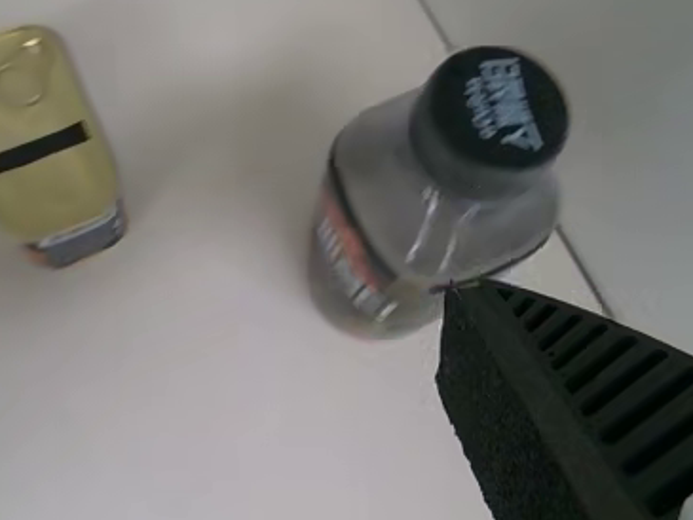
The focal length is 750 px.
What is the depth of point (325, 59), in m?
0.38
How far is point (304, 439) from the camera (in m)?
0.33
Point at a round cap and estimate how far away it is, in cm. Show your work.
Pixel: (492, 107)
Edge pixels: (414, 111), (564, 107)
Apparent size = √((564 - 414)² + (111 - 107)²) = 150 px
Real size ≈ 3.7 cm
Depth = focal length · real size / apparent size = 750 · 3.7 / 150 = 18.5 cm
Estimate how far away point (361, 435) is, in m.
0.33
